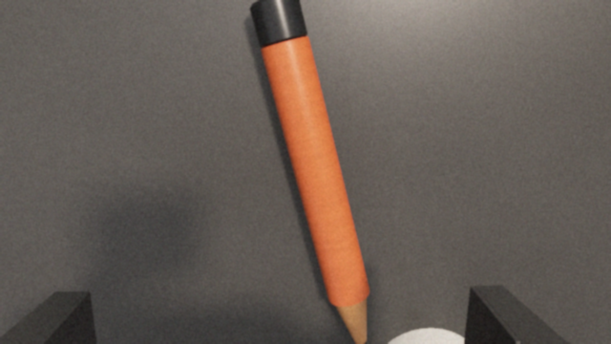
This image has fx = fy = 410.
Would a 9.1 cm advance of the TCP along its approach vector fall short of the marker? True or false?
false
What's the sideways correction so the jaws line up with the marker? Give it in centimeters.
right 1.0 cm
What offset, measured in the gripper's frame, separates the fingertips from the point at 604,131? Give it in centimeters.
right 12.2 cm, up 4.0 cm, forward 6.2 cm
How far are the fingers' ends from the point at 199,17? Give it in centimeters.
~10.7 cm
